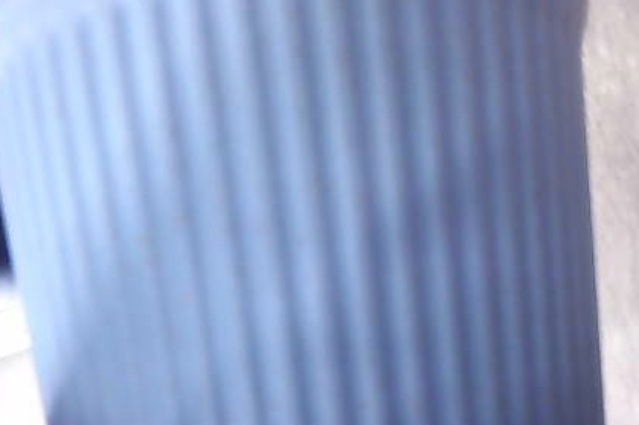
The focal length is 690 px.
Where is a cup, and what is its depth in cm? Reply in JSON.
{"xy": [288, 146], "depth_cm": 6.0}
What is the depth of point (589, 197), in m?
0.08
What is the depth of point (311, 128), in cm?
6.0
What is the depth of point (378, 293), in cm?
6.2
